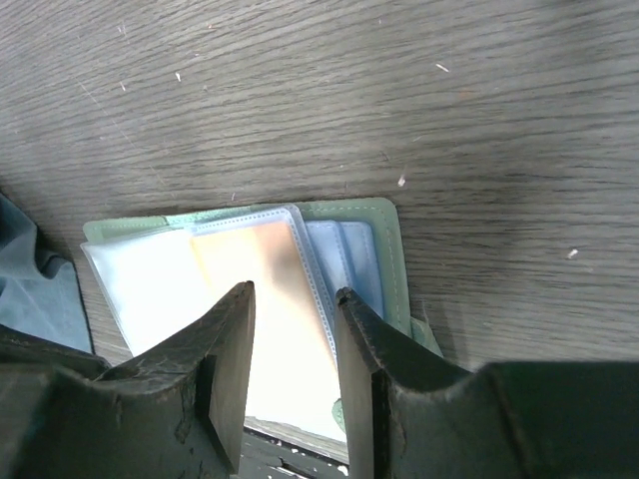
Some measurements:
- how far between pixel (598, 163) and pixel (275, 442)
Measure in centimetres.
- Somewhere around 18.5 centimetres.
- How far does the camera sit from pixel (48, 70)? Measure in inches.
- Looks like 7.9 inches.
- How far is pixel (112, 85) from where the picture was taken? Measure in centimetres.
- I'd say 18.1 centimetres.
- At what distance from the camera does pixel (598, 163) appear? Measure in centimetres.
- Its depth is about 10.4 centimetres.
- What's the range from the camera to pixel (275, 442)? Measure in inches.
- The depth is 8.4 inches.
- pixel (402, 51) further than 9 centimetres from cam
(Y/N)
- Y
